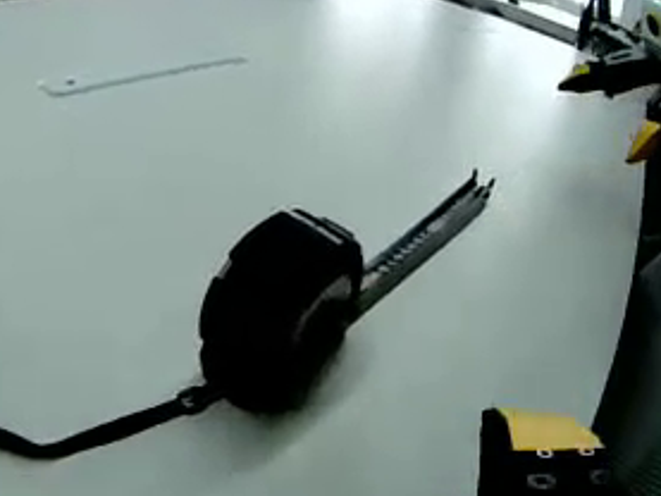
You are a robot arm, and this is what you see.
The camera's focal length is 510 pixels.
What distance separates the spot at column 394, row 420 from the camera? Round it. 26 cm.
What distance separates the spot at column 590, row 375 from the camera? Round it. 31 cm.
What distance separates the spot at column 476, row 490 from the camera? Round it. 23 cm.
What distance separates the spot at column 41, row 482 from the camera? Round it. 18 cm.
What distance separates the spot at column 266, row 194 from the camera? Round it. 41 cm.
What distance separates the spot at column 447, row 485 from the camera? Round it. 23 cm.
